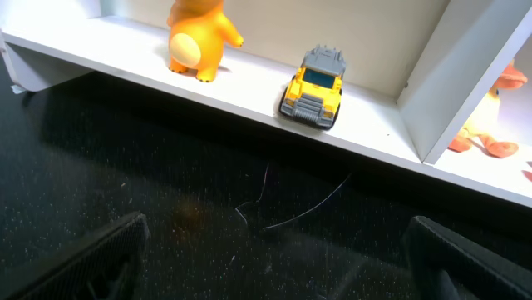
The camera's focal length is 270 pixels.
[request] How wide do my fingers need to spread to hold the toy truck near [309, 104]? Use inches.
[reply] Maybe 2.0 in.
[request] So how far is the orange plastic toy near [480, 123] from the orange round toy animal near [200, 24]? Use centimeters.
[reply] Roughly 35.2 cm in a straight line.
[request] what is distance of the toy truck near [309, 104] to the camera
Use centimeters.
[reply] About 26.6 cm from the camera.
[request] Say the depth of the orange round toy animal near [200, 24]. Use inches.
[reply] Around 12.0 in.
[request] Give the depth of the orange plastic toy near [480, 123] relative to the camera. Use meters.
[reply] Looks like 0.322 m.
